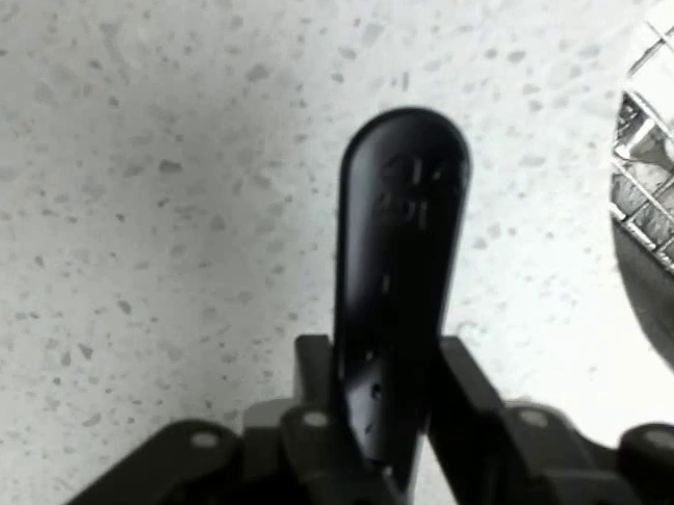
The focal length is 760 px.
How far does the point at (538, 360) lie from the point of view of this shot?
20.3 cm.
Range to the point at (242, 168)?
17.3 cm.
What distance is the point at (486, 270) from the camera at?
19.1 cm.
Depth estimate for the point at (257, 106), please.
16.8 cm.
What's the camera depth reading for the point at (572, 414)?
21.2 cm.
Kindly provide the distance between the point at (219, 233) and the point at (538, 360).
8.9 cm.
